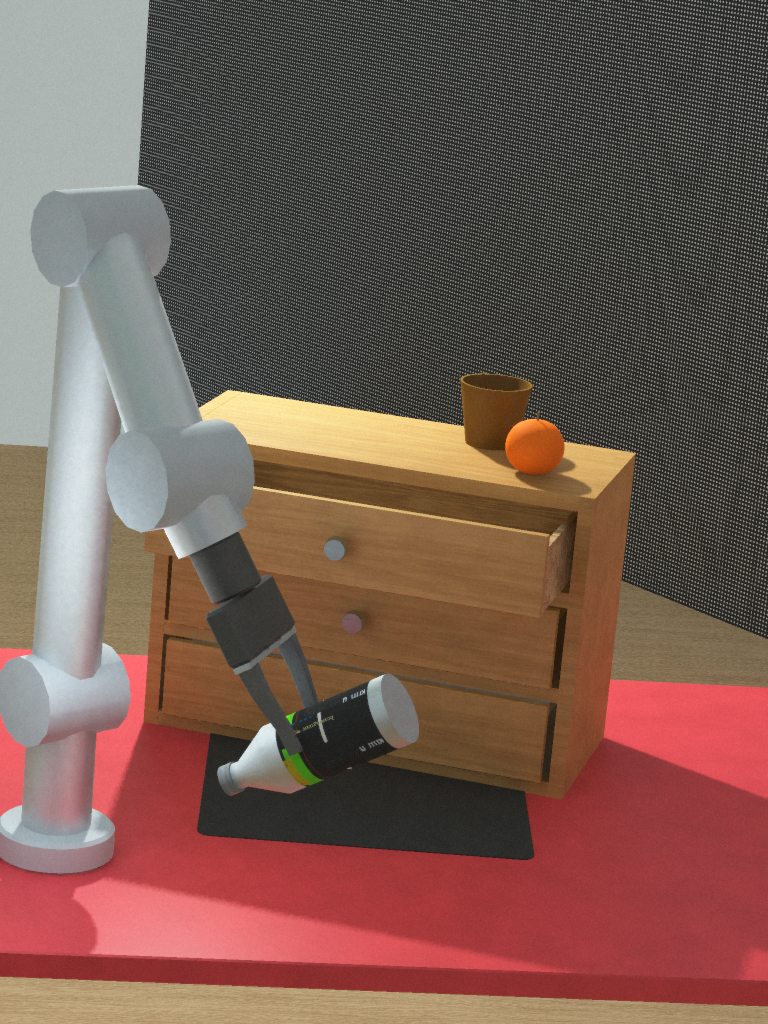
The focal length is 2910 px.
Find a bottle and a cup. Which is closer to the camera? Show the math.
Bottle: pixel (328, 739), depth ≈ 271.8 cm
Cup: pixel (492, 408), depth ≈ 343.0 cm
Depths: 271.8 < 343.0
Answer: bottle
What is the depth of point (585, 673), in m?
3.401
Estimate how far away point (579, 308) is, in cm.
725.4
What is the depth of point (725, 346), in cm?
688.8
